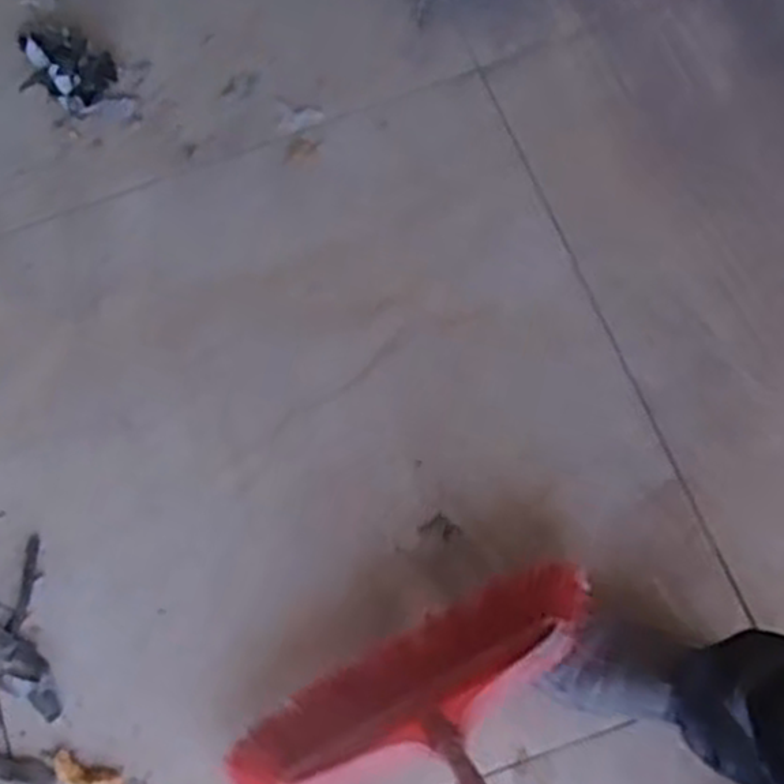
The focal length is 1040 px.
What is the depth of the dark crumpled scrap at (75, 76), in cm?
134.9
